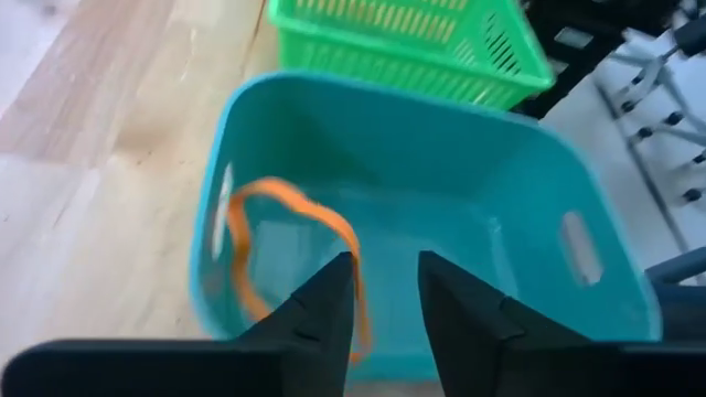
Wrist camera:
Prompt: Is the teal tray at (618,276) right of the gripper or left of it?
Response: Right.

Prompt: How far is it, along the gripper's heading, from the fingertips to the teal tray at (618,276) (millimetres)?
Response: 18 mm.

